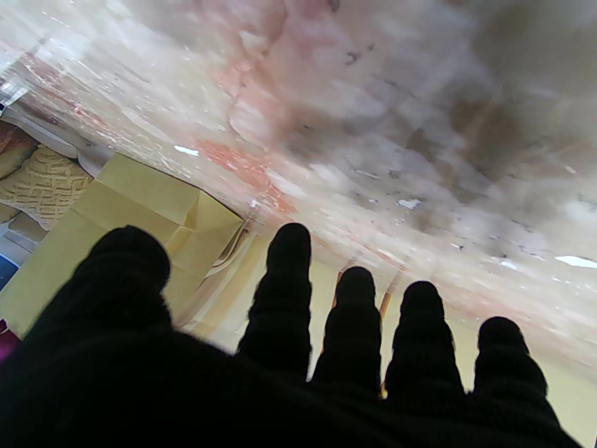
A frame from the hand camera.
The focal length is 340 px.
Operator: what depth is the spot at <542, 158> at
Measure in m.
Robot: 0.083 metres.
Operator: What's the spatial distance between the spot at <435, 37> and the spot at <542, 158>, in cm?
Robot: 4.4 centimetres.
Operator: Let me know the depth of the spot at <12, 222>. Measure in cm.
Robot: 92.6 centimetres.
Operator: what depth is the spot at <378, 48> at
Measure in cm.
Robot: 8.0 centimetres.
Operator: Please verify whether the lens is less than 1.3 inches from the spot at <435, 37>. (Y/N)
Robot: N.
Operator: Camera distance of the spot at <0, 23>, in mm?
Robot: 226 millimetres.
